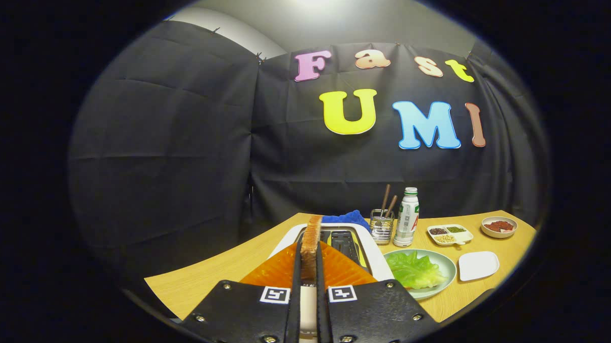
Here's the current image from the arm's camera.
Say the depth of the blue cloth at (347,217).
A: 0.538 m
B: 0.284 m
A
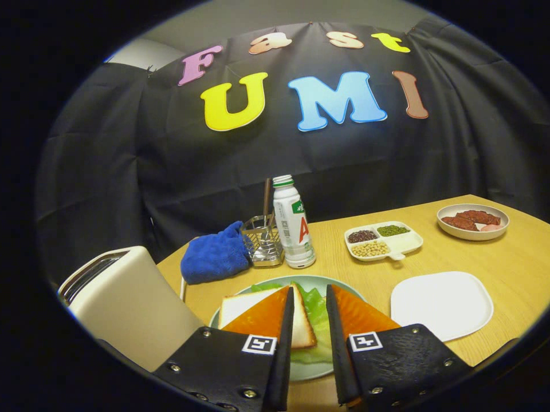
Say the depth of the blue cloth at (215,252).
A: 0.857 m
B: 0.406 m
B
